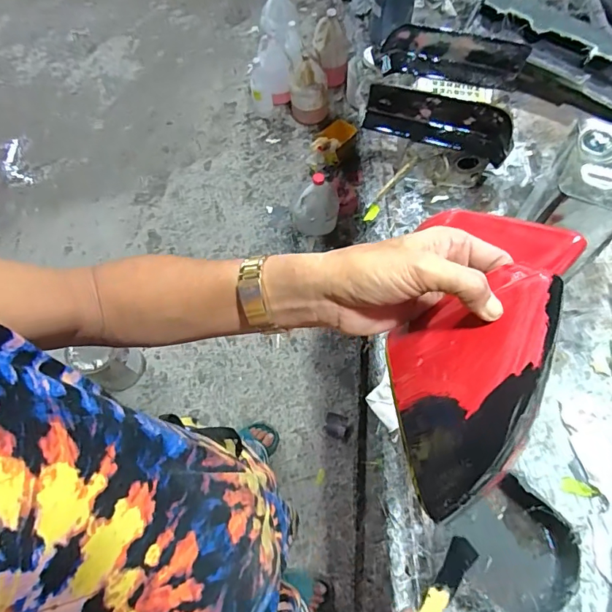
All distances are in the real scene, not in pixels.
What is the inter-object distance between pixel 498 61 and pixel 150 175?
4.524ft

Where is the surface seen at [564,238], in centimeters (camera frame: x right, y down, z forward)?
(31.8, -8.3, 55.7)

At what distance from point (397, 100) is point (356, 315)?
62.3 centimetres

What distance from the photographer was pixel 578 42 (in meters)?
0.895

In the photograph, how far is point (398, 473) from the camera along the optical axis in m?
0.668

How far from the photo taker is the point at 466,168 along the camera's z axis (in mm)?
847

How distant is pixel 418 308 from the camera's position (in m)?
0.321

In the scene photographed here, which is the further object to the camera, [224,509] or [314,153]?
[314,153]

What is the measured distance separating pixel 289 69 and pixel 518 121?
1.160 metres

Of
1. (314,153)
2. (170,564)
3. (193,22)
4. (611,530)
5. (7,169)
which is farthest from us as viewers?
(193,22)

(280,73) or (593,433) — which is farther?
(280,73)

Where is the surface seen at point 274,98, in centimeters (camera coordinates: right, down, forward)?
(-13.0, -86.9, 189.8)

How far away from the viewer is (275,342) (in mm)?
1534

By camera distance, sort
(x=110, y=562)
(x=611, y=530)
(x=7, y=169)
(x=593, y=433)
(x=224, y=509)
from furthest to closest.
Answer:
(x=7, y=169) → (x=593, y=433) → (x=611, y=530) → (x=224, y=509) → (x=110, y=562)

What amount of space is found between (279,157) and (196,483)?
5.461 feet

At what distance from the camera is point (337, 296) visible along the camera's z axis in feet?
0.957

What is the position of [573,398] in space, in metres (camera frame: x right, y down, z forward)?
(0.419, 0.144, 0.710)

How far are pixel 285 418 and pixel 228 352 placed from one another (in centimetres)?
29.5

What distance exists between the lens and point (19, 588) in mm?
209

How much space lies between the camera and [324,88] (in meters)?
1.817

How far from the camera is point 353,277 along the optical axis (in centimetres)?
27.9

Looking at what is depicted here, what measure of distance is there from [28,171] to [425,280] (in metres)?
2.013

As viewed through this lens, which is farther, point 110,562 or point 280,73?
point 280,73
